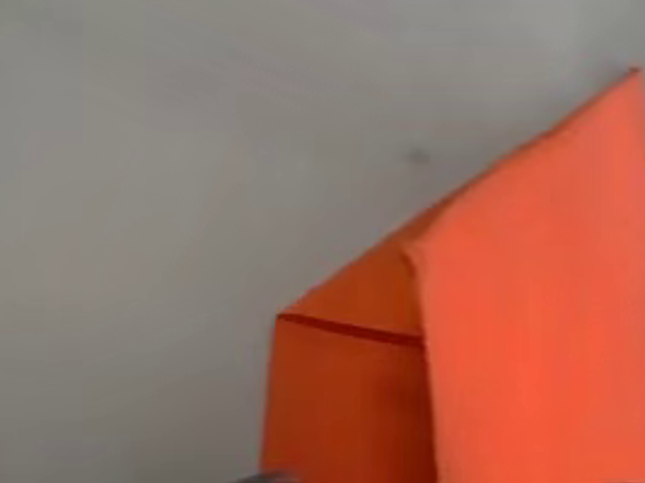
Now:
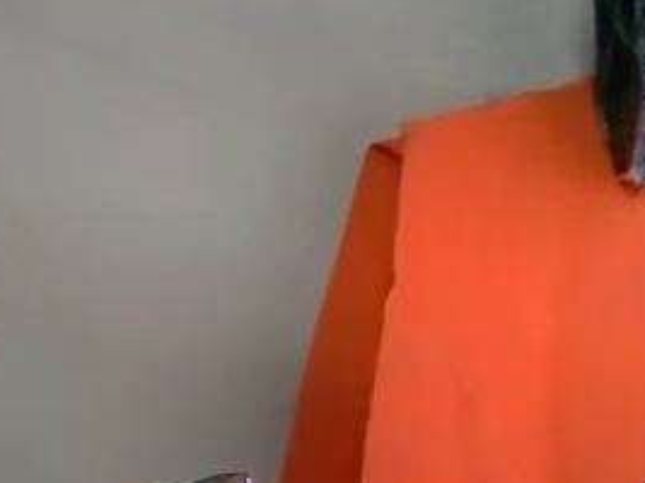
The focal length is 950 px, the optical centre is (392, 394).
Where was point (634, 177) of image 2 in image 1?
moved
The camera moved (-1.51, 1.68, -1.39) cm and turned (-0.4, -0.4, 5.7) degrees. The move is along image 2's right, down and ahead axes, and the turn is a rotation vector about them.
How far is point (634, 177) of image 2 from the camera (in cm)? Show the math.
Match in image 1: it moved, so can't triangulate
Depth by eye ≈ 17.3 cm
